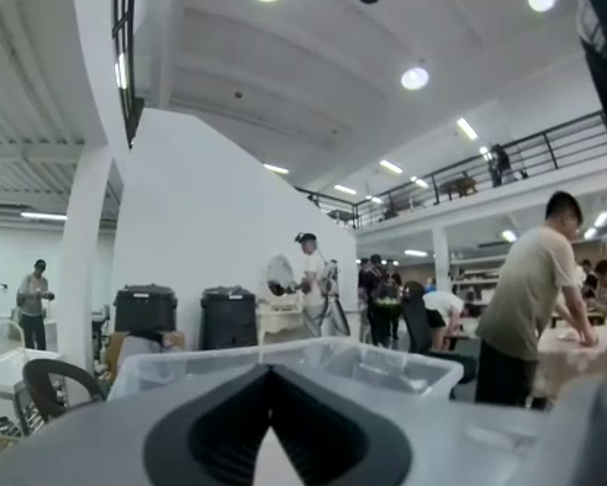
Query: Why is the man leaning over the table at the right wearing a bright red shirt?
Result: His shirt is beige, not red.
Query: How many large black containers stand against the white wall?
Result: Two
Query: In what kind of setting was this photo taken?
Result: A large indoor hall with an upper level
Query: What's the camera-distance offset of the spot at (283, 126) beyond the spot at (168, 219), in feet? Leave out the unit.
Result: 12.9
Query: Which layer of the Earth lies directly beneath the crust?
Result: The mantle lies directly beneath the Earth's crust.
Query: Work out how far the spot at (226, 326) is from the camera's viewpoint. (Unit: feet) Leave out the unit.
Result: 6.4
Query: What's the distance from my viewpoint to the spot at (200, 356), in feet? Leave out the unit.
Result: 1.5
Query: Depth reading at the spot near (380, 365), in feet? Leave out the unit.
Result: 1.7
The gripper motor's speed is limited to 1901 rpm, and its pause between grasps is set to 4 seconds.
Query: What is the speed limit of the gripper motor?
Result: The gripper motor's speed is limited to 1901 rpm.
